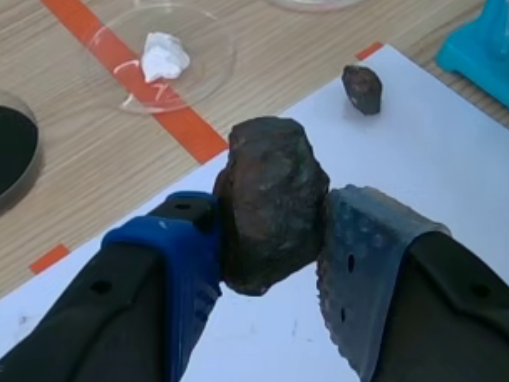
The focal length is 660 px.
**Would the dark stone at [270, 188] have a bigger row number than the dark brown mineral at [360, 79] in an image array where row 0 is the top?**
yes

**If you set aside whichever of the dark brown mineral and the dark stone is farther from the camera, is the dark brown mineral what remains?**
no

**As a shutter curtain closes across the frame starting from the right, which is hidden last, the dark brown mineral or the dark stone?**
the dark stone

**If this image had been mistakenly mirrored left-to-right, on which side of the dark stone would the dark brown mineral appear, right or left?**
left

